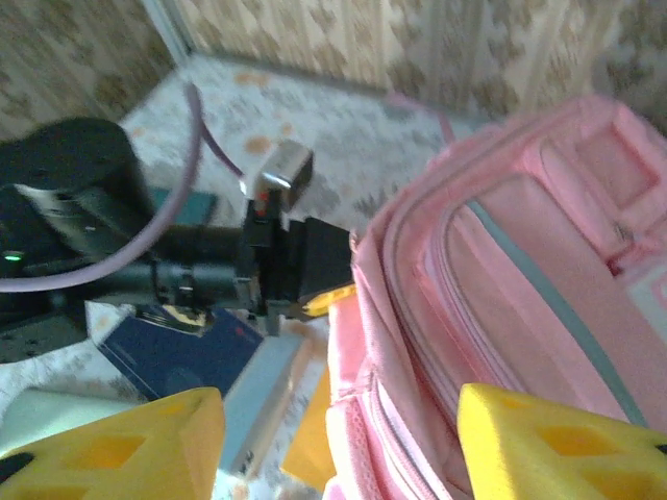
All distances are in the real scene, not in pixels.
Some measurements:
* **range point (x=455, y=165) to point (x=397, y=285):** 4.7 inches
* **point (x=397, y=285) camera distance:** 9.3 inches
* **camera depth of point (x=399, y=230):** 10.2 inches
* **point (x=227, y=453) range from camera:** 14.1 inches
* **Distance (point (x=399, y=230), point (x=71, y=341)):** 8.7 inches
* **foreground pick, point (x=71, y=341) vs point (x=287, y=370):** Point (x=71, y=341)
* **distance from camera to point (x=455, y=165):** 11.9 inches
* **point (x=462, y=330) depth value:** 9.0 inches
